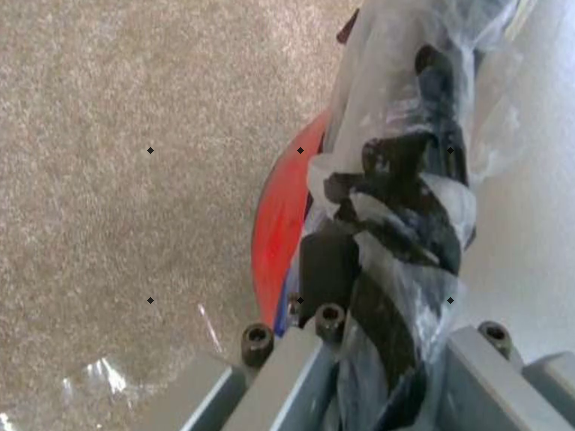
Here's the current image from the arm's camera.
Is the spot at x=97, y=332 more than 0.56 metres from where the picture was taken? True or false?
false
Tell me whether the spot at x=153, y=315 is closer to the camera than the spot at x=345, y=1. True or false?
true
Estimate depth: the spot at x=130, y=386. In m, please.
By my estimate, the spot at x=130, y=386 is 0.35 metres from the camera.
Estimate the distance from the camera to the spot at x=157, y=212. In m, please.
Seen from the camera, the spot at x=157, y=212 lies at a depth of 0.38 metres.
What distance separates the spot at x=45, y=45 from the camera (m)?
The estimated depth of the spot at x=45, y=45 from the camera is 0.39 metres.
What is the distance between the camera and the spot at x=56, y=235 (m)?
Relative to the camera, the spot at x=56, y=235 sits at a depth of 0.35 metres.
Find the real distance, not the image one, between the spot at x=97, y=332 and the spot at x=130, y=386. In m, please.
distance from the spot at x=97, y=332 to the spot at x=130, y=386 is roughly 0.05 metres
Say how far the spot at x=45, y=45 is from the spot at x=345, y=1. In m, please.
The spot at x=345, y=1 lies at a distance from the spot at x=45, y=45 of about 0.37 metres.
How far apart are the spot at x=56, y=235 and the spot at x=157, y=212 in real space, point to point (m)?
A straight line from the spot at x=56, y=235 to the spot at x=157, y=212 would be 0.09 metres long.
